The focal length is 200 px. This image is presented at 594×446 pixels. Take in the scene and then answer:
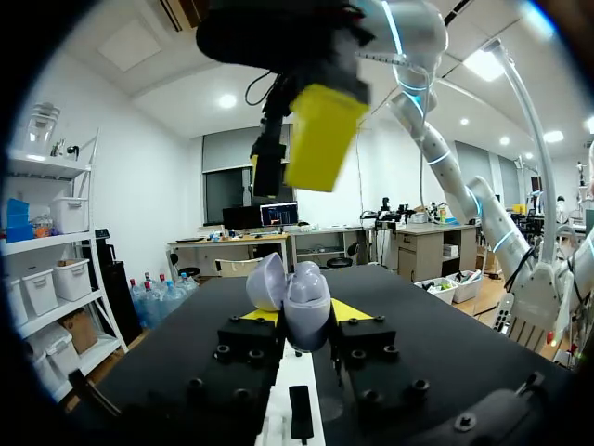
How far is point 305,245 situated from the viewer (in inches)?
112.76

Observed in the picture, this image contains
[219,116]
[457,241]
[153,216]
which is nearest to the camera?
[457,241]

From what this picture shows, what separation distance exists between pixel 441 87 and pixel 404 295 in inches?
99.74

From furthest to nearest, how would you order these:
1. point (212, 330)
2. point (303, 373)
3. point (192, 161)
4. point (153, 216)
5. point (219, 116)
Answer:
point (192, 161), point (219, 116), point (153, 216), point (212, 330), point (303, 373)

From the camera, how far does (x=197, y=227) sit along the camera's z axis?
287.2 centimetres

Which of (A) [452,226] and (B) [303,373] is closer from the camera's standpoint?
(B) [303,373]

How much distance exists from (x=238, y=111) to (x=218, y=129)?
2.144 ft

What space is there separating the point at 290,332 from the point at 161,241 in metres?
2.764

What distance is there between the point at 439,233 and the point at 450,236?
0.396 m

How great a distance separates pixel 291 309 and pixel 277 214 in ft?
8.591

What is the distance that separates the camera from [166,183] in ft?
7.307

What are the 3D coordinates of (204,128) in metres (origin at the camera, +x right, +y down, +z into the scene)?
(-1.614, -1.564, 2.528)

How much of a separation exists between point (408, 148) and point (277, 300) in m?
3.601

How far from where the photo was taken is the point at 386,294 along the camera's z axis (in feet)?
1.525

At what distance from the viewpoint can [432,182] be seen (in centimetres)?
290.8

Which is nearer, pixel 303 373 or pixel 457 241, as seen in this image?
pixel 303 373

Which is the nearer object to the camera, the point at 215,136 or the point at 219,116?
the point at 219,116

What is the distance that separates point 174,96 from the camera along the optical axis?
4.906 feet

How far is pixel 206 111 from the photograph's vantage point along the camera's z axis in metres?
2.061

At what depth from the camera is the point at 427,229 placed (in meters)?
1.761

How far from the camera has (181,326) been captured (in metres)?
0.329

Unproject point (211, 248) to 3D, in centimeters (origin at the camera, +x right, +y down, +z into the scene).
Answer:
(-147.0, 33.4, 277.1)

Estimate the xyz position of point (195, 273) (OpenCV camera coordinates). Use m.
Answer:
(-1.350, 0.569, 2.067)
